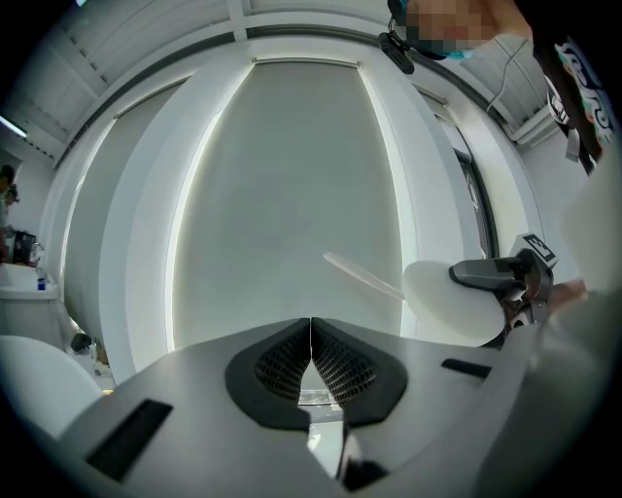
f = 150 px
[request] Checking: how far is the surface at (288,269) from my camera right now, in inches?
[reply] around 16.5 inches
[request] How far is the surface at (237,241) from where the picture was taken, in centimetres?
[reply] around 42.4 centimetres
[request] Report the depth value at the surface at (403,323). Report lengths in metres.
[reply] around 0.392 metres
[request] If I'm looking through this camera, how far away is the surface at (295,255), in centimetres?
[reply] around 42.4 centimetres
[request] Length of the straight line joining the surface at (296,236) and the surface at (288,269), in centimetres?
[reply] around 10.1 centimetres
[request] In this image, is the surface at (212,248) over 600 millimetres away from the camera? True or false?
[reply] false
